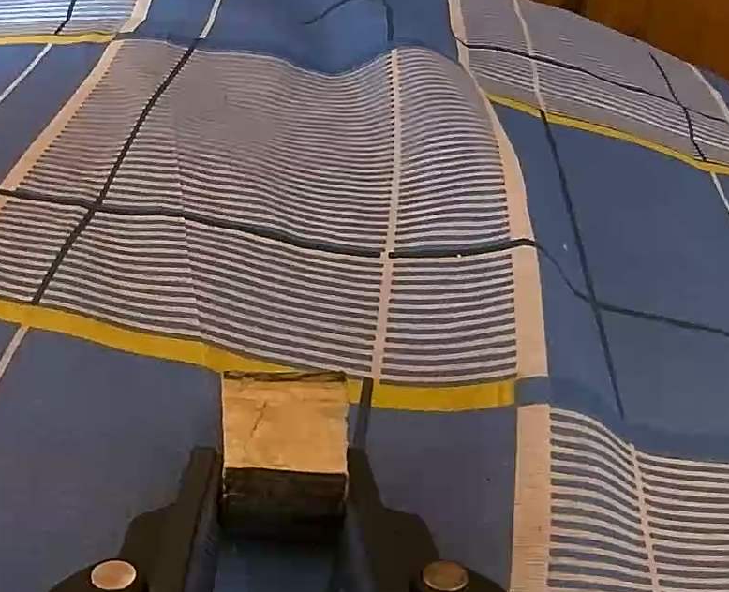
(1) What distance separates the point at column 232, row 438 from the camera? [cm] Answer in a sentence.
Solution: The depth is 10.6 cm.
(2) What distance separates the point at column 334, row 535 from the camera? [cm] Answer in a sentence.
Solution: The depth is 11.1 cm.
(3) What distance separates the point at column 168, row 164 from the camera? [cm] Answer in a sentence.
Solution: The depth is 18.8 cm.
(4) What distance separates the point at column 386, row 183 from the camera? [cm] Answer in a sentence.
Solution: The depth is 19.3 cm.
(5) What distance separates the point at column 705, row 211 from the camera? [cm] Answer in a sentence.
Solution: The depth is 22.7 cm.
